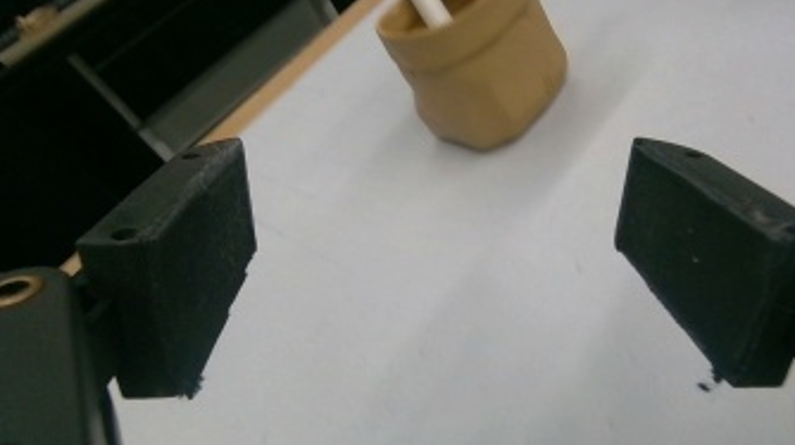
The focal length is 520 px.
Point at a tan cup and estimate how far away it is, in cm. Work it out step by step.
Pixel: (481, 65)
Edge pixels: (411, 89), (547, 19)
Apparent span = sqrt((547 - 411)^2 + (89 - 19)^2) = 153 px
Physical span ≈ 7.5 cm
Depth = focal length * physical span / apparent span = 520 * 7.5 / 153 = 25.5 cm
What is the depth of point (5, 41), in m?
1.13
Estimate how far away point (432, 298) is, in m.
0.22
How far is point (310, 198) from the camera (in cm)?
31.5
